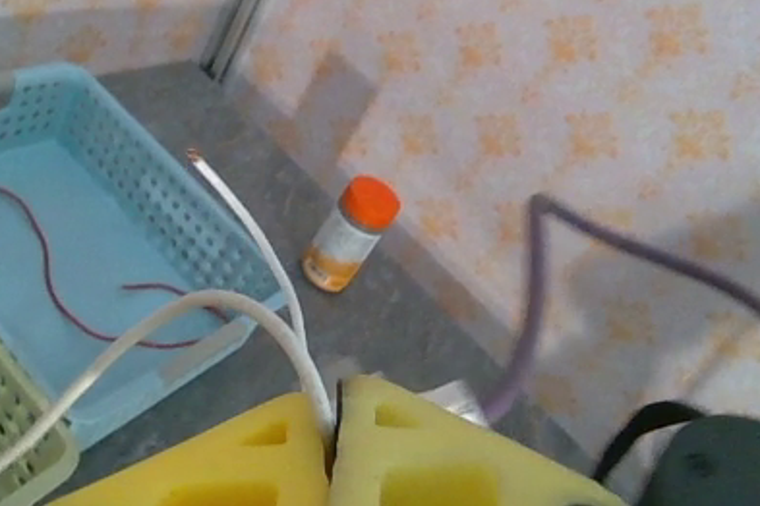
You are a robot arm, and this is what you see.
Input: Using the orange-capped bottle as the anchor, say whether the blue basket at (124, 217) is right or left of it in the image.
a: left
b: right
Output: a
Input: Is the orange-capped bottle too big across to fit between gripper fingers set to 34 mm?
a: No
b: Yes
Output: b
